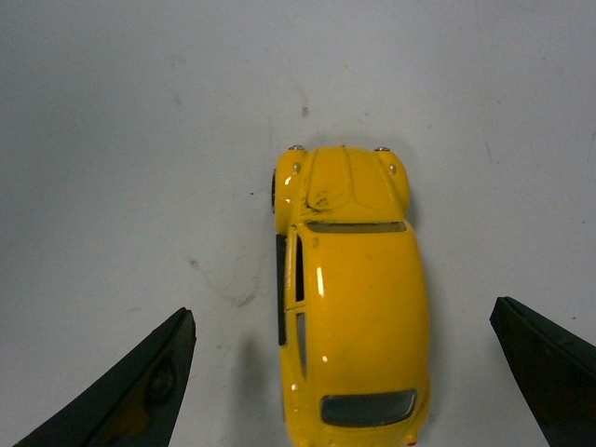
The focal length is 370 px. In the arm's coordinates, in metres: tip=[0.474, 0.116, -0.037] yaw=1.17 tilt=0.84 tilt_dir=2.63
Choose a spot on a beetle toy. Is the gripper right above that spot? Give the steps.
Beetle toy: pixel (353, 298)
Going straight down, the gripper lands at: (327, 311)
Gap right in the image ≈ 0.006 m
Gap up in the image ≈ 0.002 m
Image right, in the arm's axes = (cos(yaw), sin(yaw)) = (cos(1.17), sin(1.17)) = (0.390, 0.921)
Image up, in the arm's axes = (-sin(yaw), cos(yaw)) = (-0.921, 0.390)
Move = gap right × image right + gap up × image up = 0.006 × (0.390, 0.921) + 0.002 × (-0.921, 0.390) = (0.000, 0.006) m
Target = tip + move = (0.474, 0.116) + (0.000, 0.006) = (0.474, 0.122) m
Length of the move = √(0.000² + 0.006²) = 0.006 m
Lined up (within 0.02 m)? 0.006 < 0.02, so yes
